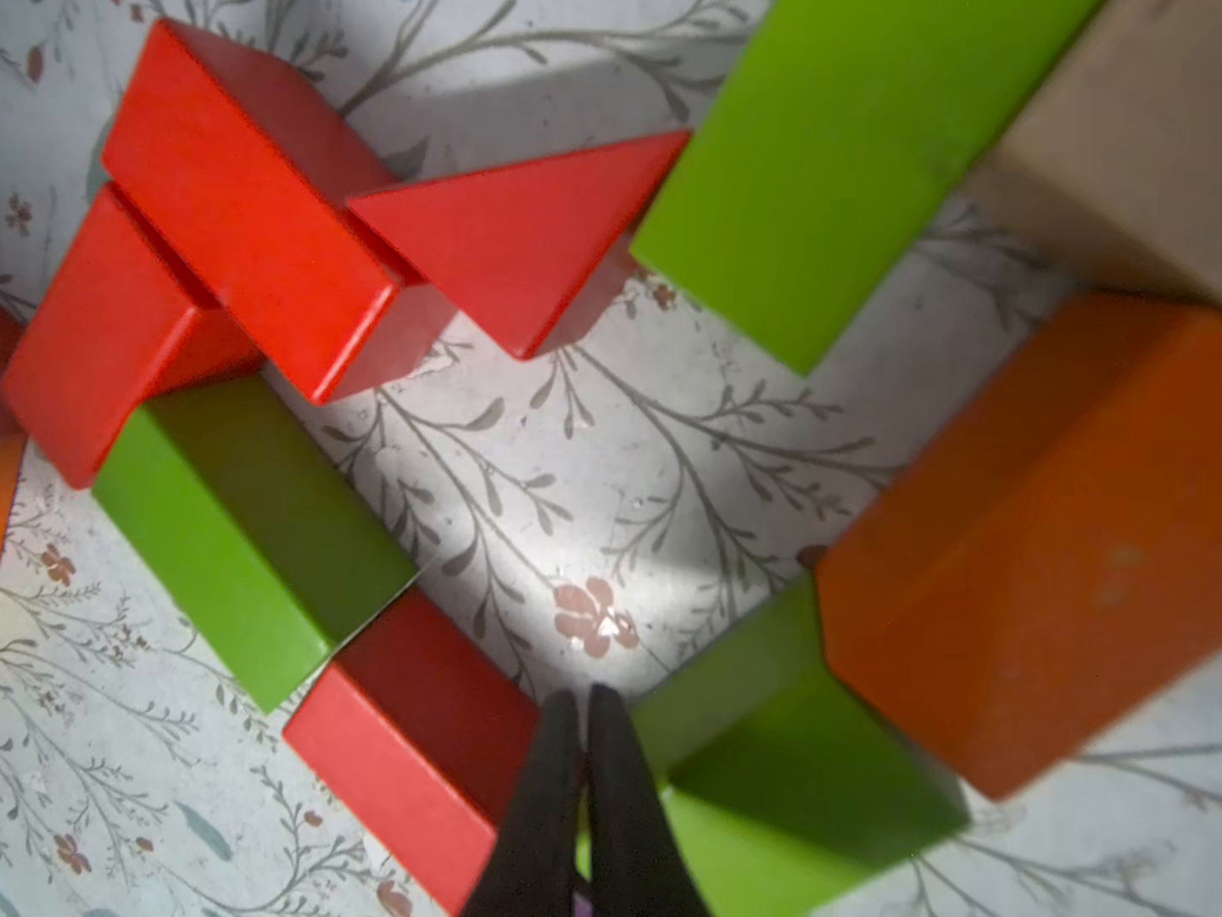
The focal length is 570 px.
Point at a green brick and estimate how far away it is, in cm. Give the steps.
Location: (270, 554)
Endpoints: (149, 401), (343, 644)
Apparent size = sqrt((343 - 149)**2 + (644 - 401)**2) = 311 px
Actual size ~ 6.0 cm
Depth = focal length * actual size / apparent size = 570 * 6.0 / 311 = 11.0 cm
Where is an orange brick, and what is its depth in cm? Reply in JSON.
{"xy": [1158, 480], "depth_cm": 6.5}
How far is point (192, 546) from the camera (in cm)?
11.7
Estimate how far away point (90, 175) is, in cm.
14.4
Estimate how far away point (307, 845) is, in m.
0.17
